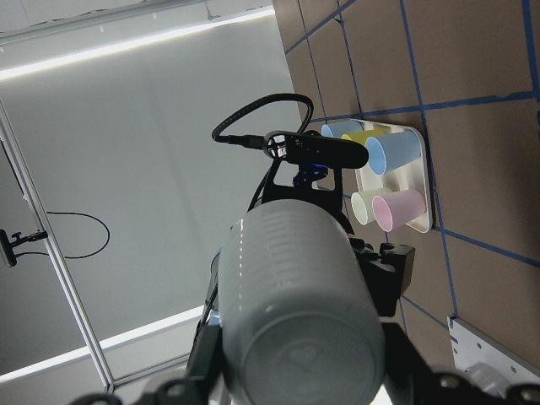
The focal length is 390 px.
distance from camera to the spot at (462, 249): 0.713 meters
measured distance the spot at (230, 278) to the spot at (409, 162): 0.658 meters
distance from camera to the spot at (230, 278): 0.162 meters
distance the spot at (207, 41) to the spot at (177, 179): 0.575 meters
